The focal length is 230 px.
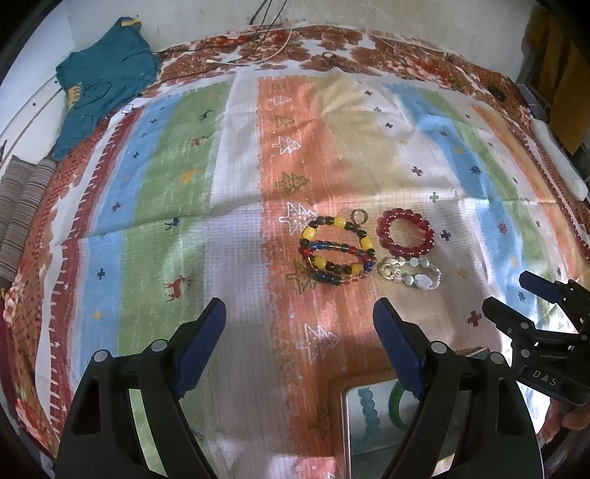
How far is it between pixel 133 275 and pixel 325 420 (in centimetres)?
26.1

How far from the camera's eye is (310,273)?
230mm

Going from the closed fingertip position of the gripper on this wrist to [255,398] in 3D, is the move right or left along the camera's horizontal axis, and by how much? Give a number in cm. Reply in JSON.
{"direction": "left", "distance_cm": 3.8}

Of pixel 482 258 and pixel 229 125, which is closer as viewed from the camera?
pixel 482 258

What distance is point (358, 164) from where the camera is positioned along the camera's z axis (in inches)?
11.69

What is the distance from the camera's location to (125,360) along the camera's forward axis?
0.202ft

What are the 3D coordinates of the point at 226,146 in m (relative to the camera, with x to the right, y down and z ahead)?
(-0.109, -0.145, 0.307)

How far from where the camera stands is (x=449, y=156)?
1.057 ft

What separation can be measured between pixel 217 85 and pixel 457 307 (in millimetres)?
606

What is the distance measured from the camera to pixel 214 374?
173mm

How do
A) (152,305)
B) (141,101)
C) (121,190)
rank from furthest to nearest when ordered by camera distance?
1. (141,101)
2. (121,190)
3. (152,305)

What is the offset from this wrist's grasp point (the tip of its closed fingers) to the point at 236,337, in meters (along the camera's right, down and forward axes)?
(-0.058, 0.053, 0.062)

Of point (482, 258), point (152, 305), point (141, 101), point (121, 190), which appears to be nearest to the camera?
point (152, 305)

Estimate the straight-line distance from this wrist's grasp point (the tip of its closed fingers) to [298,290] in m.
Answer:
0.091

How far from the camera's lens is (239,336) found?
193 millimetres

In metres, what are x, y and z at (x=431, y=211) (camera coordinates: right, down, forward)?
(0.178, -0.043, 0.267)

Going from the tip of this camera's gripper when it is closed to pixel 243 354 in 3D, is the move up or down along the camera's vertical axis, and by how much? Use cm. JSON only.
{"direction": "down", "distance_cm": 6.7}

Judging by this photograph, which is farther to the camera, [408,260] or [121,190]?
[121,190]

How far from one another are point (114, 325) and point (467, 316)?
0.417 metres

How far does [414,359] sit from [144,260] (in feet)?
0.900

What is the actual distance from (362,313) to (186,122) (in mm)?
424

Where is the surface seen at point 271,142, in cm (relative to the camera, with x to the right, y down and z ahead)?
(-4.1, -14.9, 31.3)

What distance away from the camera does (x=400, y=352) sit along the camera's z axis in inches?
3.18

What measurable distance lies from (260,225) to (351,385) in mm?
184

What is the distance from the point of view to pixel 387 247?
246mm

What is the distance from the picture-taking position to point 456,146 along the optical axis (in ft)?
1.116

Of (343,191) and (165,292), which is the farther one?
(343,191)
